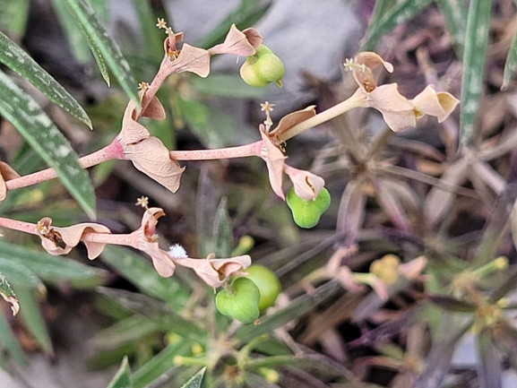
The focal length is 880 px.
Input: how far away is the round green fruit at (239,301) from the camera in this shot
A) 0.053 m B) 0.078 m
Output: B)
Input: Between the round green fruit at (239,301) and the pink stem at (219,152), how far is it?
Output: 0.015 m
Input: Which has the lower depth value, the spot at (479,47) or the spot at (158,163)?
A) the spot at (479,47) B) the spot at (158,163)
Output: B)
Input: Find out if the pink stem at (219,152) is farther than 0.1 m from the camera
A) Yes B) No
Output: B)
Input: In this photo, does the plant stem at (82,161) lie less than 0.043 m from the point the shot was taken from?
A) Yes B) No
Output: B)
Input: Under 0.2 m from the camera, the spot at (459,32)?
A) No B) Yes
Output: B)
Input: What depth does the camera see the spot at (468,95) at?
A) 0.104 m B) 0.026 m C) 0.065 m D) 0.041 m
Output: A)
